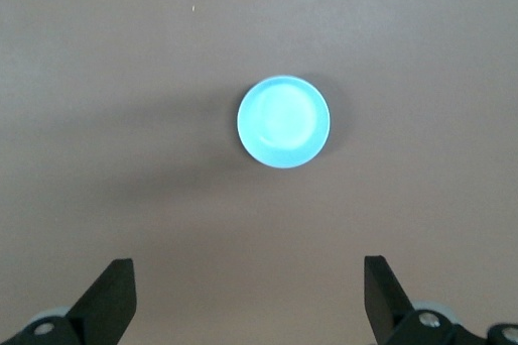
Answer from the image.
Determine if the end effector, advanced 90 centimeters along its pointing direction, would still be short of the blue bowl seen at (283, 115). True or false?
false
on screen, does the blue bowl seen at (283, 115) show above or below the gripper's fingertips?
above
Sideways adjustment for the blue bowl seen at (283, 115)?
right by 0.026 meters
